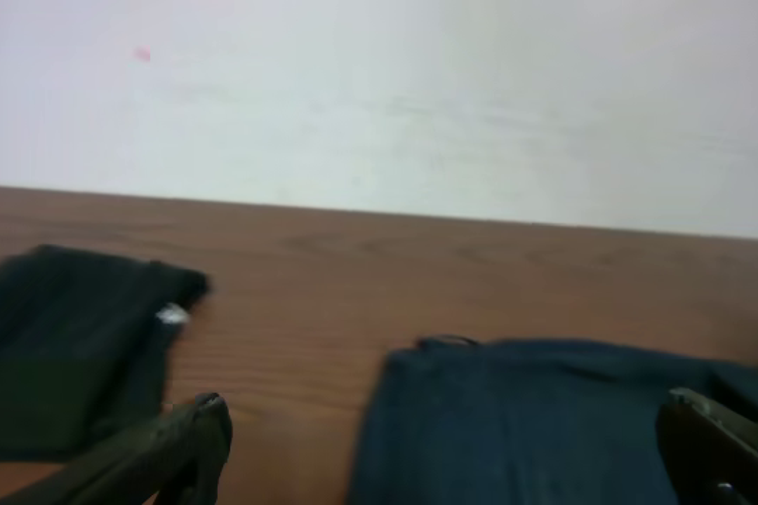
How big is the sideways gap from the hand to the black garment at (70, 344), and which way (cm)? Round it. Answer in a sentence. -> The lateral move that lines the hand up with the black garment at (70, 344) is 25 centimeters to the left.
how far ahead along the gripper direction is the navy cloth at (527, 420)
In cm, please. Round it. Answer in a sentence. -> The forward offset of the navy cloth at (527, 420) from the gripper's fingertips along the tool axis is 17 centimeters.
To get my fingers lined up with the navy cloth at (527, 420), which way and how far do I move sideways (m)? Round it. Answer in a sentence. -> Centering the tool tip on the navy cloth at (527, 420) calls for a sideways translation of 0.06 meters to the right.
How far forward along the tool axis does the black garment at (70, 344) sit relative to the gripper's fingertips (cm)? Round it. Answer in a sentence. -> Ignoring sideways offset, the black garment at (70, 344) is ahead of the fingertips along the gripper's axis by 17 centimeters.
